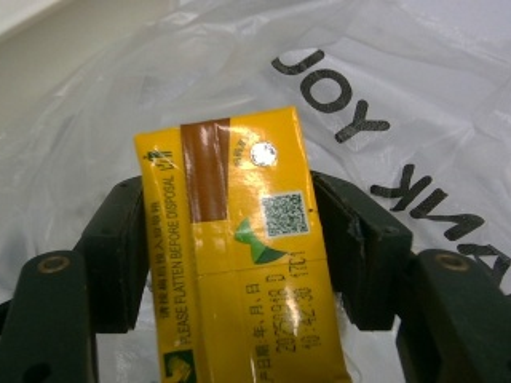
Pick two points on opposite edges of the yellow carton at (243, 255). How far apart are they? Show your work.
Real size: about 3.6 cm
Opposite edges: (152, 271), (322, 243)
Size in the image = sqrt((322 - 152)^2 + (271 - 243)^2) = 172 px
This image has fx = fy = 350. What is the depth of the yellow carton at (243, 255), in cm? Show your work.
Distance from the camera = focal length * real size / size in the image = 350 * 3.6 / 172 = 7.3 cm
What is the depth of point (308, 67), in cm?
19.1
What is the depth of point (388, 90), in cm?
18.7
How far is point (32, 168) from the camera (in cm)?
14.7
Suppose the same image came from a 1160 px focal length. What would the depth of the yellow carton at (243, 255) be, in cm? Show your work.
Distance from the camera = focal length * real size / size in the image = 1160 * 3.6 / 172 = 24.3 cm
